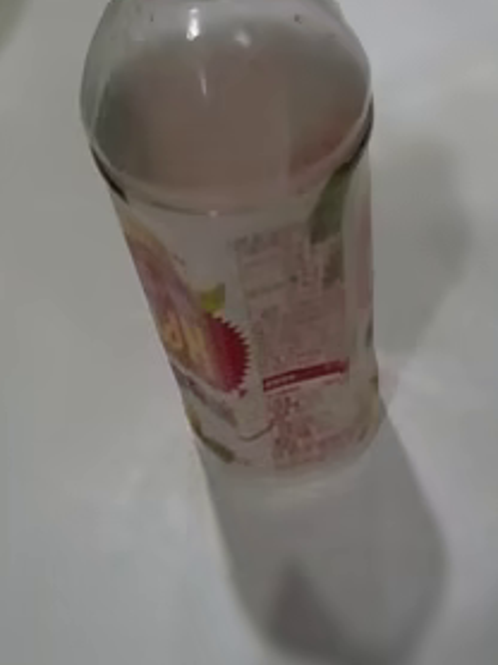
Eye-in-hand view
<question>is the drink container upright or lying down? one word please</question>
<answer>upright</answer>
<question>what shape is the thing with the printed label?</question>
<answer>it's roughly cylindrical with a rounded shoulder.</answer>
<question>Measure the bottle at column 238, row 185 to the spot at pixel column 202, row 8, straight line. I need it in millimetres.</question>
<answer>~37 millimetres</answer>
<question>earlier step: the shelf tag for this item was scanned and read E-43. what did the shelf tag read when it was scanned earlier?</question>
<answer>it read E-43</answer>
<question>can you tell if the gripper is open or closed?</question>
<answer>no, the gripper isn't visible in this photo.</answer>
